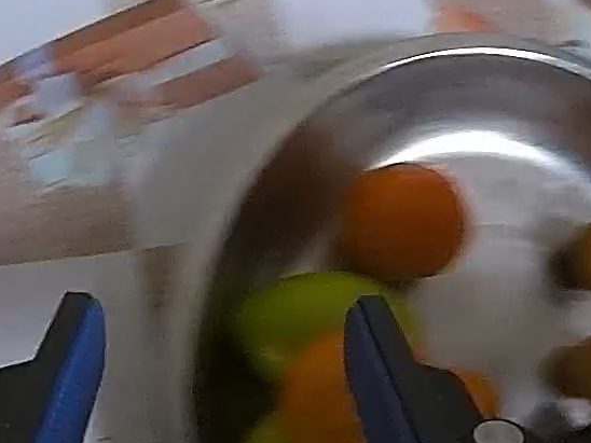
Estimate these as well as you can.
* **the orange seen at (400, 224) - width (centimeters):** 3.8
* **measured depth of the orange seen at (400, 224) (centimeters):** 18.9
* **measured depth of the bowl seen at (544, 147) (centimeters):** 23.2
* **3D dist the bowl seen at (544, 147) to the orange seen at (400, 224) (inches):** 3.4
